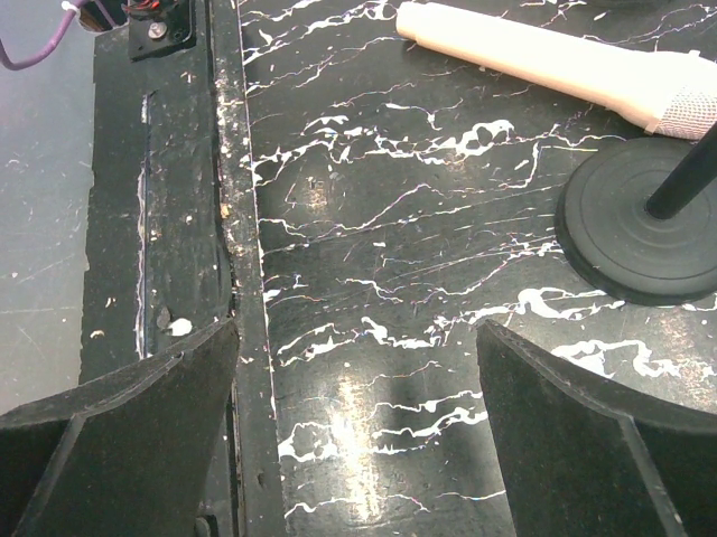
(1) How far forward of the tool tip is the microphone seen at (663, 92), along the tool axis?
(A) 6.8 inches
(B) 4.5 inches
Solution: (A) 6.8 inches
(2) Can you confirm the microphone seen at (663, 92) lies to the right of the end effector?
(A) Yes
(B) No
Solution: (A) Yes
